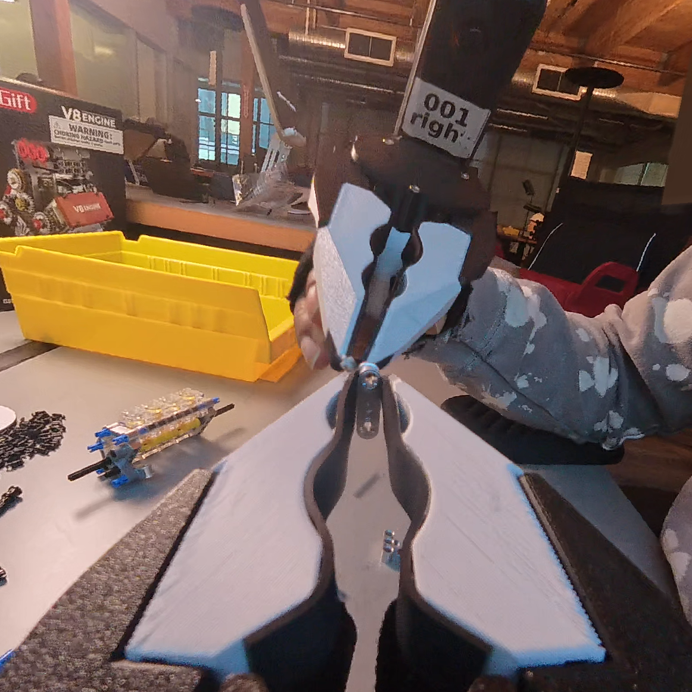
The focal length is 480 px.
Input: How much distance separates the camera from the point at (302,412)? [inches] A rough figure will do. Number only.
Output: 4
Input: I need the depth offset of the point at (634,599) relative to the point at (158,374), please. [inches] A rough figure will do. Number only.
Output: -18
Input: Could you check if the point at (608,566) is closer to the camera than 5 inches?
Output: Yes
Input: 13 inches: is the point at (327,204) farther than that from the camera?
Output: No
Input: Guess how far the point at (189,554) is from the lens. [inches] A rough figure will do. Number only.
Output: 3
